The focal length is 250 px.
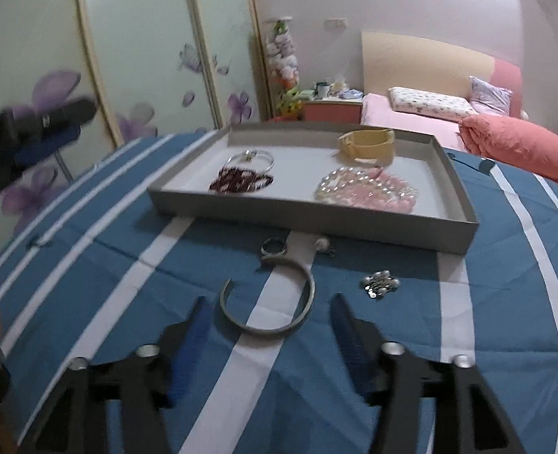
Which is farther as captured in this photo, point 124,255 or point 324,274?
point 124,255

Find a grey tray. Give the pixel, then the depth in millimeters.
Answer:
(304,212), 203 millimeters

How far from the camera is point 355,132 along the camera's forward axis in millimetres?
332

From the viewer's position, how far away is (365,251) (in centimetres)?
19.7

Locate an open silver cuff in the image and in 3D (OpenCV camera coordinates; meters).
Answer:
(271, 298), at (-0.005, 0.050, 0.173)

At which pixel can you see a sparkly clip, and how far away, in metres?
[380, 284], 0.166 metres

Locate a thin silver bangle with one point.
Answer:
(253,157)

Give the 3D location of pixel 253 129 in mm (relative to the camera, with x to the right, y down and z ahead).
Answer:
(-40, -158, 389)

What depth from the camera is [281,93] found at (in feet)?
6.552

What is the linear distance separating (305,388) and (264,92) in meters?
2.395

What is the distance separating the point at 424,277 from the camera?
168 mm

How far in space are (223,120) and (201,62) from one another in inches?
17.60

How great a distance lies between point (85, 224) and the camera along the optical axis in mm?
288

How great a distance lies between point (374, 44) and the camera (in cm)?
153.3

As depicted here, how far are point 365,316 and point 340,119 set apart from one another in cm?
191.9

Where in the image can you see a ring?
(273,248)

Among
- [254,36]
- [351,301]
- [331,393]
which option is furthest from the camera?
[254,36]

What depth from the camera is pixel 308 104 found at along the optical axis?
181.9 centimetres

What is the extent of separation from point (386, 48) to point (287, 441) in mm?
2259

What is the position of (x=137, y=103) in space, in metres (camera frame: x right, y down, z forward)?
(-0.657, -0.590, 0.956)

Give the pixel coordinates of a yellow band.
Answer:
(367, 144)

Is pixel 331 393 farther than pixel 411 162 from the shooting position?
No

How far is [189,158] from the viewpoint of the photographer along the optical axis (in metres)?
0.322
